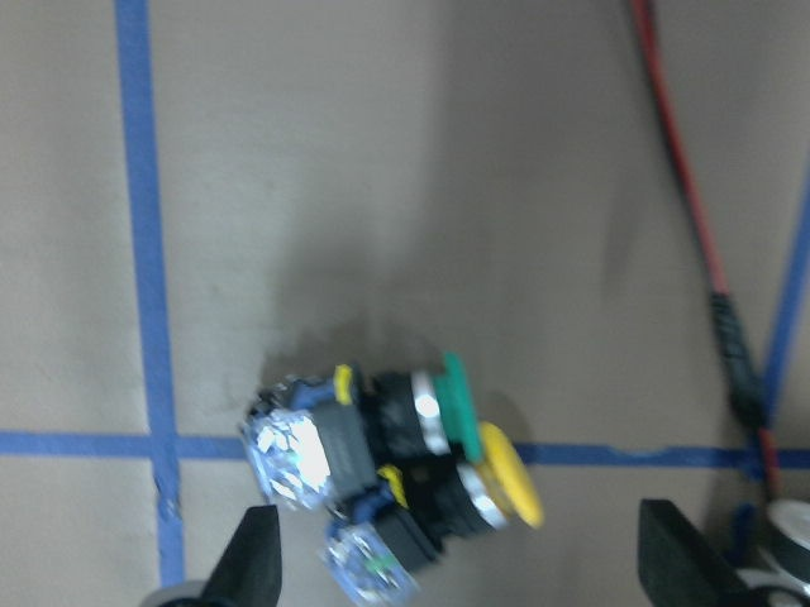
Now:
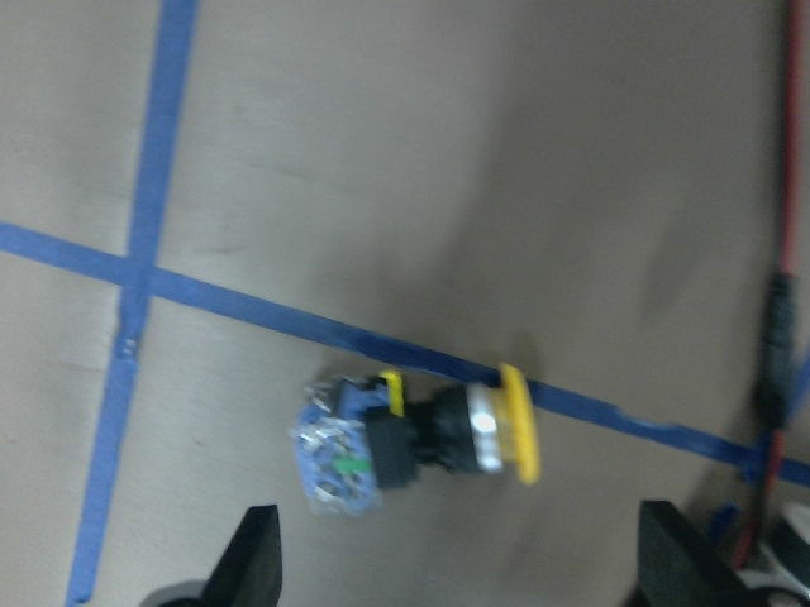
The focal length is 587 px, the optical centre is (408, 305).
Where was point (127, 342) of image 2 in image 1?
[168, 504]
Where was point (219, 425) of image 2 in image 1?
hidden
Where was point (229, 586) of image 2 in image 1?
on the gripper
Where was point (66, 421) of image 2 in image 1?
[134, 584]
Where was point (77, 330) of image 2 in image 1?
[124, 505]
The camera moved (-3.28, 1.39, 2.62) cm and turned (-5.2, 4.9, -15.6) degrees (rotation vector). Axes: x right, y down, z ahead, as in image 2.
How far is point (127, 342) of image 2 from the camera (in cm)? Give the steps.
Match in image 1: (168, 504)
Lens distortion: small
Corrected for the turn = (168, 504) rotated by (5.2, -4.9, 15.6) degrees = (74, 375)
Disparity in x = 74 - 127 = -53 px
Pixels from centre = 74 - 408 = -334 px
Depth = (focal length × move right - pixels from centre × move ahead) / disparity = (587 × (-3.28) - (-334) × 2.62) / (-53) = (-1925.36 - (-875.08)) / (-53) = -1050.28 / (-53) = 19.8 cm
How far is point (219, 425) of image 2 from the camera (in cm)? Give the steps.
Match in image 1: hidden, so can't triangulate
Estimated depth ≈ 19.8 cm
